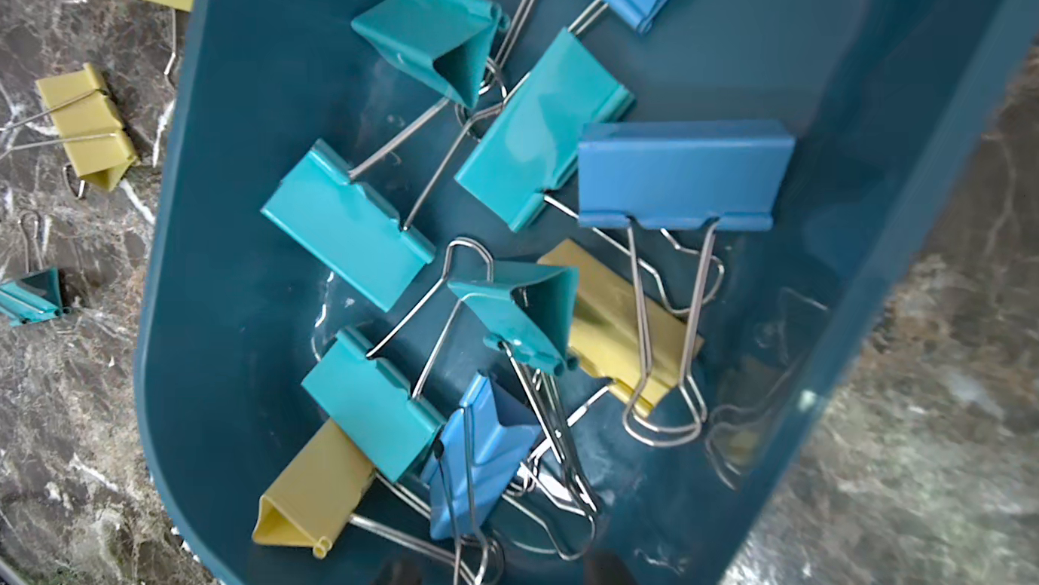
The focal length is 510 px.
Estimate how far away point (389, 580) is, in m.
0.084
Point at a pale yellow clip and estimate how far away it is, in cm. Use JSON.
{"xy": [89, 123], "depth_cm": 24.1}
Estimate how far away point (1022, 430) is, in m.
0.127
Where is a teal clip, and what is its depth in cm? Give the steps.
Pixel: (330, 211)
Endpoints: (321, 262), (379, 194)
Apparent size = sqrt((379 - 321)^2 + (262 - 194)^2) = 89 px
Real size ≈ 2.8 cm
Depth = focal length * real size / apparent size = 510 * 2.8 / 89 = 16.0 cm
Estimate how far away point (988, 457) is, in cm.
13.1
